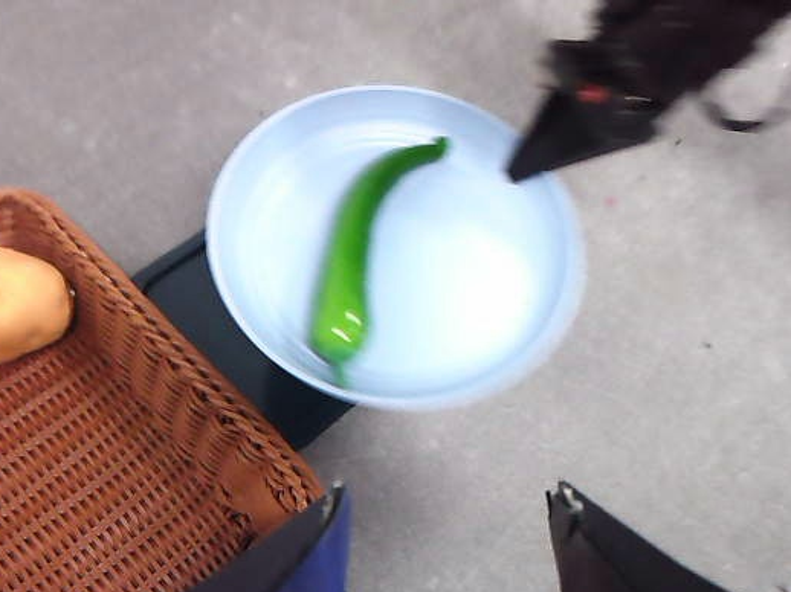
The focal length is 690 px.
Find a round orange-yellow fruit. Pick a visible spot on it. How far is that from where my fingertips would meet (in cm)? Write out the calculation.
Where the fingertips would meet: pixel (452, 507), depth ≈ 13.3 cm
Round orange-yellow fruit: pixel (6, 301), depth ≈ 38.1 cm
Ahead = object depth - fingertip depth = 38.1 - 13.3 = 24.8 cm
Right of the fingertips ≈ -24.4 cm
Down from the fingertips ≈ -6.3 cm
Distance = sqrt(ahead^2 + right^2 + down^2) = sqrt(24.8^2 + (-24.4)^2 + (-6.3)^2) = 35.4 cm
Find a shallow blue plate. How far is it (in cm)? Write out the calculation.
Pixel: (471, 292)
Edge pixels: (206, 247), (582, 247)
Span in pixels = 582 - 206 = 376 px
Real span ≈ 18.0 cm
Distance from the camera = focal length * real span / span in pixels = 690 * 18.0 / 376 = 33.0 cm
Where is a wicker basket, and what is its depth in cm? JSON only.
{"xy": [92, 460], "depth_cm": 39.6}
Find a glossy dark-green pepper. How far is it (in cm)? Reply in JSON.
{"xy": [355, 260], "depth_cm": 33.3}
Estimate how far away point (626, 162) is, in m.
0.556
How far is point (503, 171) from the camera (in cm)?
36.8
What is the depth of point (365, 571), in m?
0.395
